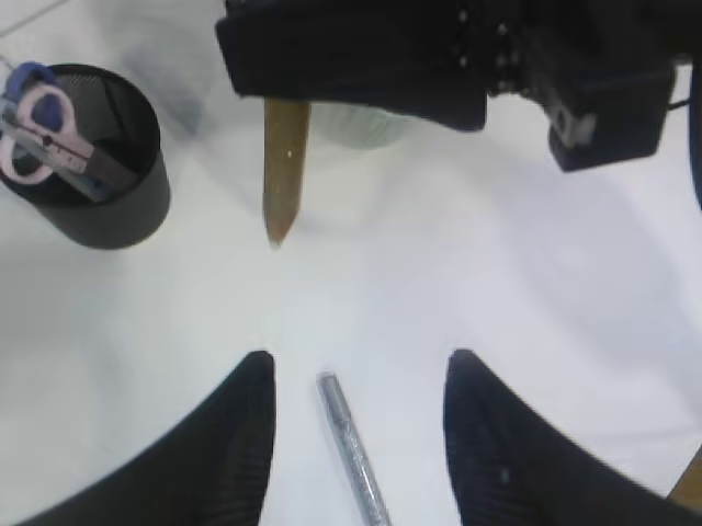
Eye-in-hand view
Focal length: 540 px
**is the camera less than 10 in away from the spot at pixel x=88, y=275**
No

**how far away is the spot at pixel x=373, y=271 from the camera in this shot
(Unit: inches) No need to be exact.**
Approximately 16 in

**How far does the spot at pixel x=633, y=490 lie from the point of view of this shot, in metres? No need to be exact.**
Approximately 0.07 m

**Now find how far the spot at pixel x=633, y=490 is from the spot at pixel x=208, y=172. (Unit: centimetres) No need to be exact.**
Approximately 38 cm

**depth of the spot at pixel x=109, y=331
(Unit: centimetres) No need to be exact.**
Approximately 36 cm

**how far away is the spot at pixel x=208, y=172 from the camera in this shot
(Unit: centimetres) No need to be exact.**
Approximately 41 cm

